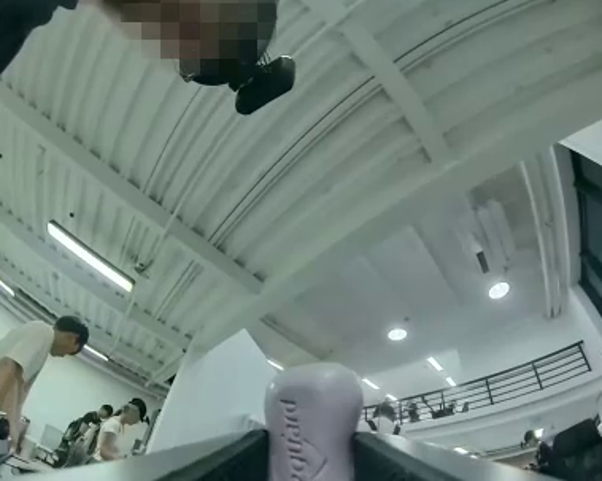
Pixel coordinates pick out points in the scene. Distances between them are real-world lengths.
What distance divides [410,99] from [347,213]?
0.849m

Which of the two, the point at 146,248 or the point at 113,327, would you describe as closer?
the point at 146,248

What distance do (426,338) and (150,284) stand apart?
22.437 ft

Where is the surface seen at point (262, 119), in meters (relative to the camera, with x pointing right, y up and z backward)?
(-0.243, 0.779, -1.551)

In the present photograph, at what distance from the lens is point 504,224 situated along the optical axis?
390.9cm

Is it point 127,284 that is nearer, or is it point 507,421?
point 127,284

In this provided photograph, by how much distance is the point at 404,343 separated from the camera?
20.524ft

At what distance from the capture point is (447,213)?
13.936 feet

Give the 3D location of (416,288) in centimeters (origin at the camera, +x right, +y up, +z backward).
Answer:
(275.8, -103.5, -527.4)

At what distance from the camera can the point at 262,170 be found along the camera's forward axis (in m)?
1.738

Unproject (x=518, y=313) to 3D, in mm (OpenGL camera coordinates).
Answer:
(5711, -1546, -4719)

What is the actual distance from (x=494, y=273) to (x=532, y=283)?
116.0cm

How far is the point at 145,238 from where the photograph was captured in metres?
2.249

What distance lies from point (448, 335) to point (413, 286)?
2213mm

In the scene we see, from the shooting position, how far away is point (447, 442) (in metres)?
3.975

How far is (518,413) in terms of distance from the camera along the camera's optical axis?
2994mm

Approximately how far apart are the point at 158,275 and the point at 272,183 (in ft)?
5.813

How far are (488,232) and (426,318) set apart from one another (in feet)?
9.323

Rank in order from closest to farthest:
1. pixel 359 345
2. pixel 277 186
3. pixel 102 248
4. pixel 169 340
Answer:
pixel 277 186
pixel 102 248
pixel 169 340
pixel 359 345

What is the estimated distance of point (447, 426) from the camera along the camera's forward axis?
3881mm

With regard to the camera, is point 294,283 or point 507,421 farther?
point 507,421

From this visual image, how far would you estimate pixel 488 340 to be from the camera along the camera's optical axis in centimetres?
496.3

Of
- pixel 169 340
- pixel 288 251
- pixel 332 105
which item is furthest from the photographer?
pixel 169 340
